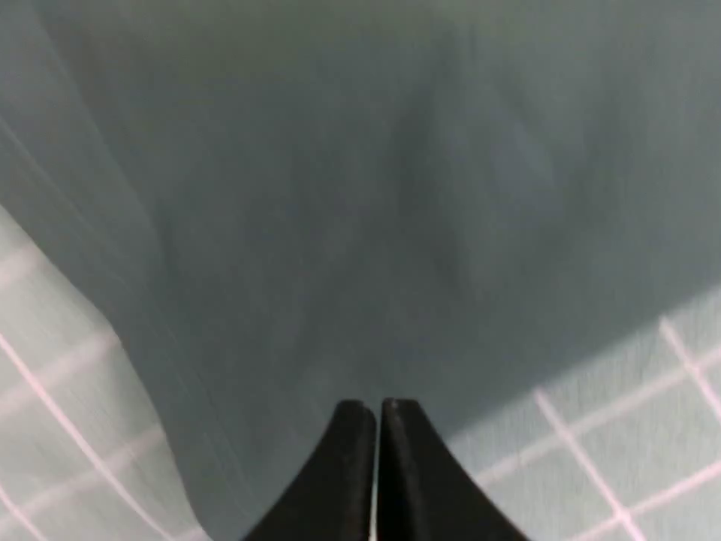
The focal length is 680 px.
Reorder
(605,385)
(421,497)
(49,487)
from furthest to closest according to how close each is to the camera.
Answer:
(49,487), (605,385), (421,497)

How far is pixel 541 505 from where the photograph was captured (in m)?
0.24

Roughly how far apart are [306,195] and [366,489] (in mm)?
143

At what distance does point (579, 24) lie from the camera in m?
0.20

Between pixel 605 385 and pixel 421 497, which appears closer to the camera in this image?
pixel 421 497

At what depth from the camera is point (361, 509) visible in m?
0.08

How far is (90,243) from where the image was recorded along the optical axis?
0.23 m

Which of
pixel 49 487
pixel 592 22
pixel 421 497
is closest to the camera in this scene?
pixel 421 497

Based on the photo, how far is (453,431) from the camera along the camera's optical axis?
9.19 inches

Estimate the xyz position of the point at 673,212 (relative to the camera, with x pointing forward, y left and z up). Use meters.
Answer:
(0.213, -0.098, 0.018)

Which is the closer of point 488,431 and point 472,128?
point 472,128

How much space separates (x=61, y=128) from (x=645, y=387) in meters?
0.21

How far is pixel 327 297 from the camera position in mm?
226

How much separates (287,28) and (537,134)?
3.30 inches

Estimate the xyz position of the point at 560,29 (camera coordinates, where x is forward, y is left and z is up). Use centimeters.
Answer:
(20.5, -6.0, 7.2)

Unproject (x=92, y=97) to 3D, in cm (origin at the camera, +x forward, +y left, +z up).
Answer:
(21.9, 8.6, 5.6)

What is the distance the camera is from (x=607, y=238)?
216mm

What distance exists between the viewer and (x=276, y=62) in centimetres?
21.2

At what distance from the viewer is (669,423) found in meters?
0.23

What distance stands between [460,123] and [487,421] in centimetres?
10.0

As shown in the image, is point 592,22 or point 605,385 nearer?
point 592,22

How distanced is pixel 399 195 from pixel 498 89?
44 mm

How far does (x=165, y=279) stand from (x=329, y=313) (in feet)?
0.19
